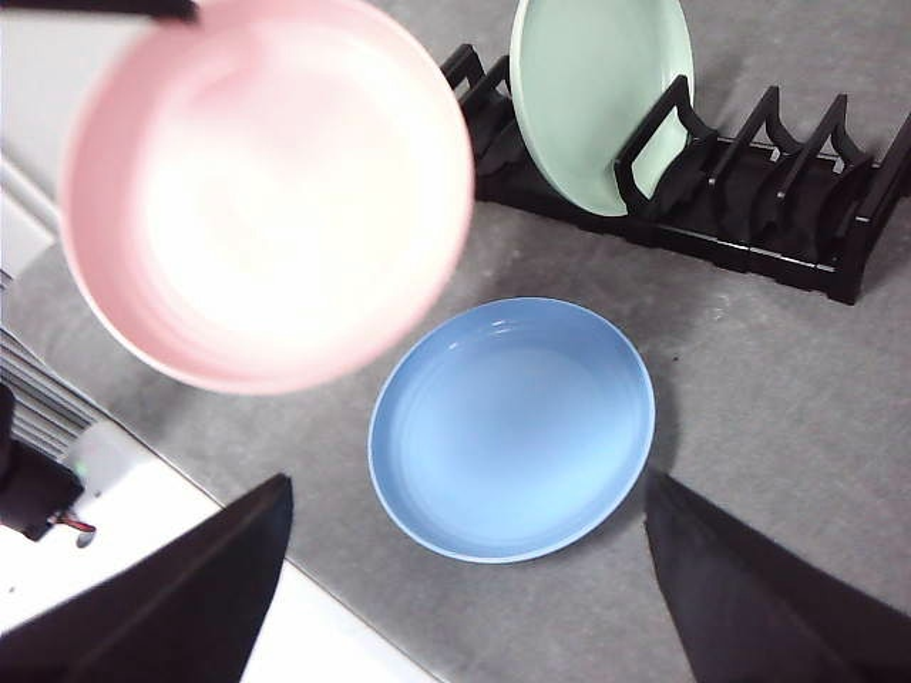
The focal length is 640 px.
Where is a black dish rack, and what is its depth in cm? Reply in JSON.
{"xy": [779, 209], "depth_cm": 40.7}
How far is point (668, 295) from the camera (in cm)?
47.7
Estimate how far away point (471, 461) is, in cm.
43.9
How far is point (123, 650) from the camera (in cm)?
7.3
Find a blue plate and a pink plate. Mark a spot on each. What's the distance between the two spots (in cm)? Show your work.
Blue plate: pixel (514, 423), depth ≈ 44.7 cm
Pink plate: pixel (266, 198), depth ≈ 33.6 cm
Difference across the image ≈ 19.1 cm
Depth difference = 44.7 - 33.6 = 11.1 cm
Total distance = √(difference across the image² + depth difference²) = √(19.1² + 11.1²) = 22.1 cm
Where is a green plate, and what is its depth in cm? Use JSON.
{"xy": [592, 63], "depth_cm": 48.7}
